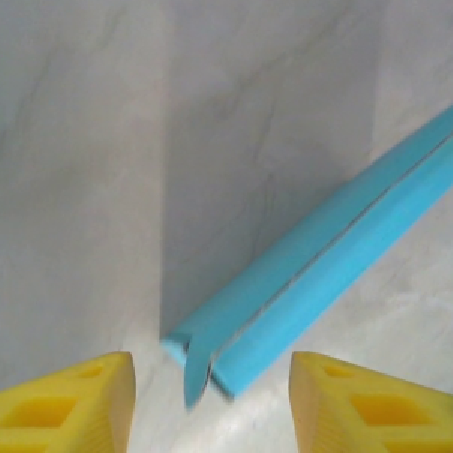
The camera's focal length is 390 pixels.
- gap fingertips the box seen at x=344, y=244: 4 in.
